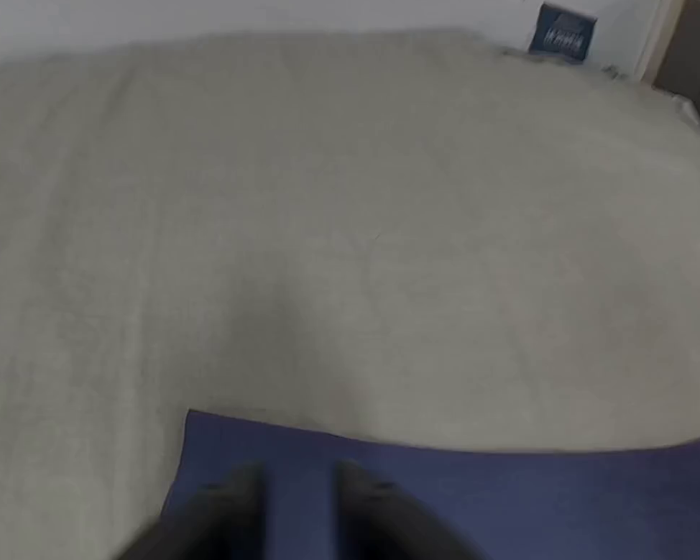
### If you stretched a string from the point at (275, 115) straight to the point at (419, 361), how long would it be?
296 millimetres or so.

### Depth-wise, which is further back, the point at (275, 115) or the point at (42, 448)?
The point at (275, 115) lies farther out.

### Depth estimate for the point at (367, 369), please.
The depth is 222 millimetres.

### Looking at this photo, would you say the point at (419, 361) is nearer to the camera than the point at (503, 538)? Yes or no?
No

